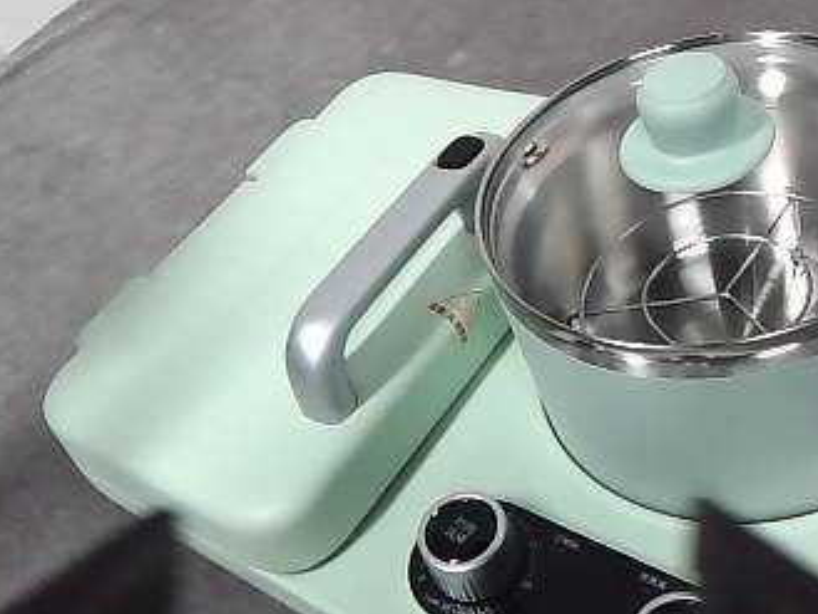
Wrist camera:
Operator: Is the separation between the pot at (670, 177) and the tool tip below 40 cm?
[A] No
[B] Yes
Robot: [B] Yes
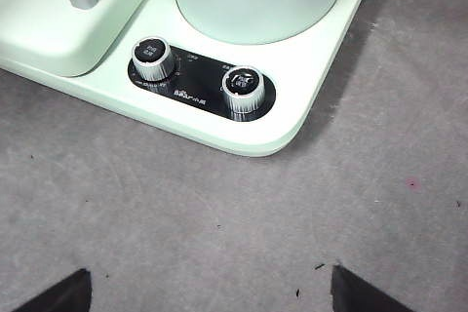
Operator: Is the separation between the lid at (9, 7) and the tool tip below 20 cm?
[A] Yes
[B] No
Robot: [B] No
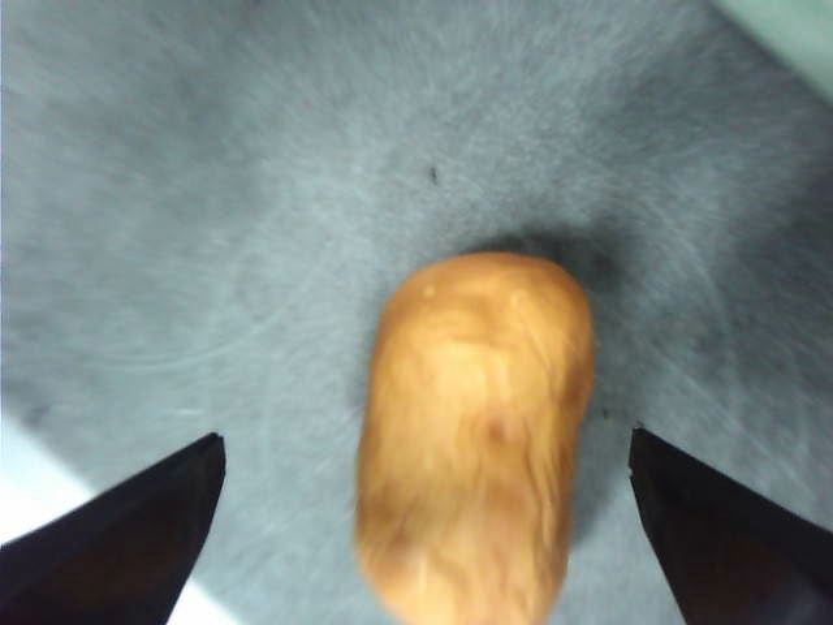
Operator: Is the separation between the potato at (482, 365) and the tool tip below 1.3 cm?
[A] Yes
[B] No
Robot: [B] No
